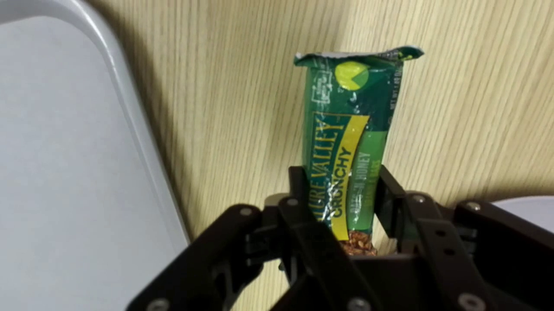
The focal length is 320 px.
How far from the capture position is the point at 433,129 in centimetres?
23.1

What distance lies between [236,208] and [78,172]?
0.572 ft

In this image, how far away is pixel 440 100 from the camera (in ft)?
0.737

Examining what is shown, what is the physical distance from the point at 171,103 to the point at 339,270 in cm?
18.2

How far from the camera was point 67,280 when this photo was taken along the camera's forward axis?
265mm

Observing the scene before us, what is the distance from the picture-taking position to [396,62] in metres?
0.130

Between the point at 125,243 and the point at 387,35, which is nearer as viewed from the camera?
the point at 387,35

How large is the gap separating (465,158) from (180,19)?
227 mm

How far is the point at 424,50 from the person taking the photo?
214 mm

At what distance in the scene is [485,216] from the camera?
0.114 m

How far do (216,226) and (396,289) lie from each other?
6.0cm

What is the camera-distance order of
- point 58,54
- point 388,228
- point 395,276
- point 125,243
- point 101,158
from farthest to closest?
point 125,243 > point 101,158 > point 58,54 > point 388,228 > point 395,276

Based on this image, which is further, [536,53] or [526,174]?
[526,174]

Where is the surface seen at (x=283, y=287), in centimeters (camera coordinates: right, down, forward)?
(0.3, 11.8, 27.3)

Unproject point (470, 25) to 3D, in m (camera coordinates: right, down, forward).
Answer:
(0.126, -0.084, 0.210)

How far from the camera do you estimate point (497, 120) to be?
0.230m

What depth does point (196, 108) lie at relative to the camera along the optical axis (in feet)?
0.737
